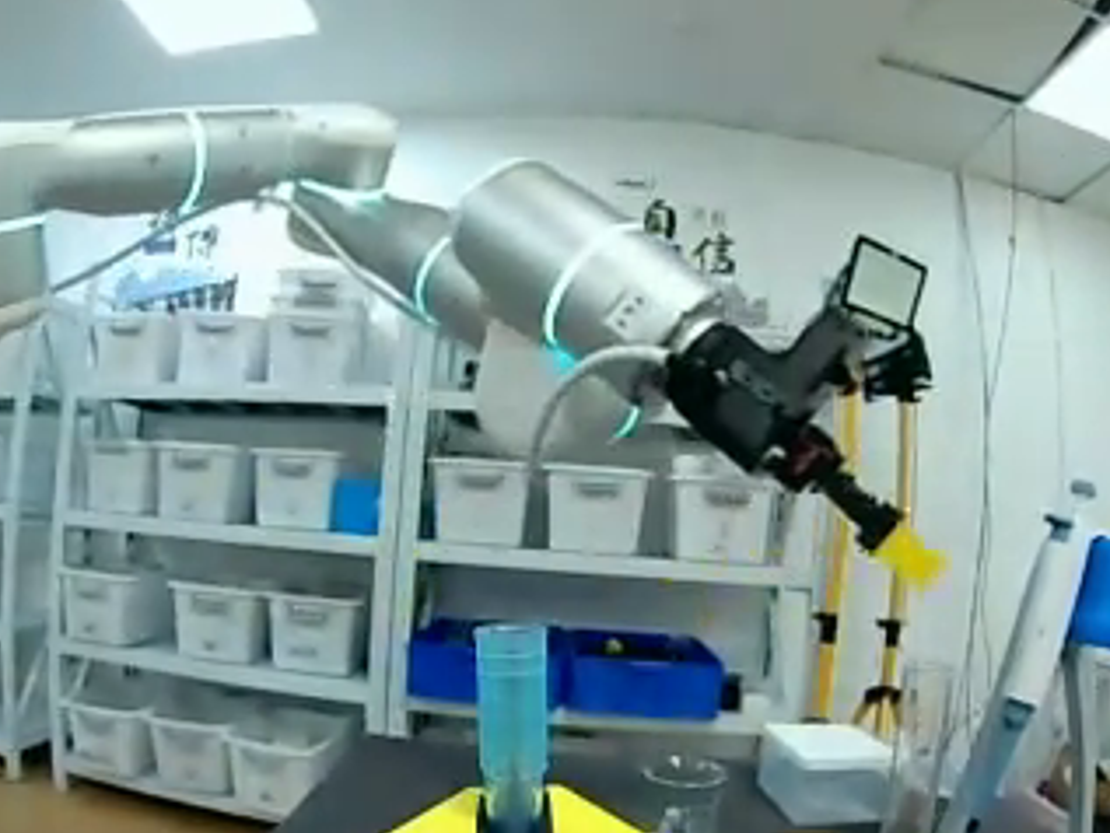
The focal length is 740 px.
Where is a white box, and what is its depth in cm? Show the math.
Pixel: (593, 498)
Endpoints: (552, 505), (642, 513)
Apparent span = √((642 − 552)² + (513 − 505)²) = 90 px
Real span ≈ 24.6 cm
Depth = focal length × real span ÷ apparent span = 740 × 24.6 ÷ 90 = 202.3 cm
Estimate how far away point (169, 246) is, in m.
2.65
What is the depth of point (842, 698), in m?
2.39
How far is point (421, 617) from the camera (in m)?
2.31
